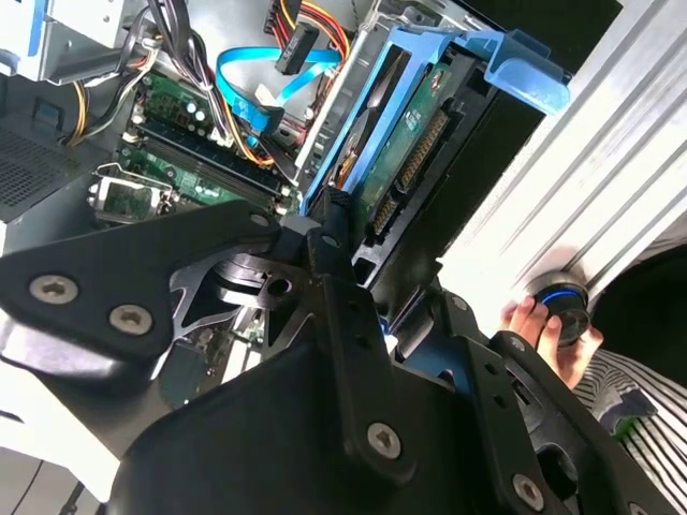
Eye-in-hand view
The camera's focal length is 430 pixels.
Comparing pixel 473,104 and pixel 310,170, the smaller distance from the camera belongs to pixel 473,104.
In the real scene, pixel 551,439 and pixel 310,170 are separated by 209 millimeters, point to point.
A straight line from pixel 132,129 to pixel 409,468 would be 388 millimeters long.
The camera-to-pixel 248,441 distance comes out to 62 millimeters.
